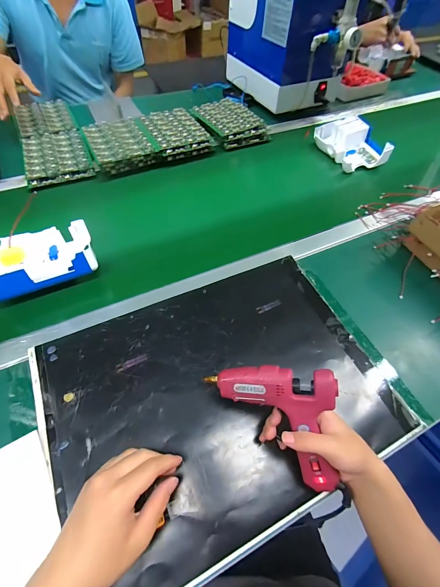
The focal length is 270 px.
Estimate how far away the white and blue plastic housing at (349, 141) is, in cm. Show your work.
Opposite edges: (329, 122), (377, 167)
Real size: about 18.3 cm
Apparent size = sqrt((377 - 329)^2 + (167 - 122)^2) = 66 px
Distance from the camera = focal length * real size / apparent size = 270 * 18.3 / 66 = 74.9 cm
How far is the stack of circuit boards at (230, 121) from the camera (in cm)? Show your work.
Opposite edges: (191, 110), (268, 139)
Real size: about 24.6 cm
Apparent size = sqrt((268 - 191)^2 + (139 - 110)^2) = 82 px
Distance from the camera = focal length * real size / apparent size = 270 * 24.6 / 82 = 81.0 cm
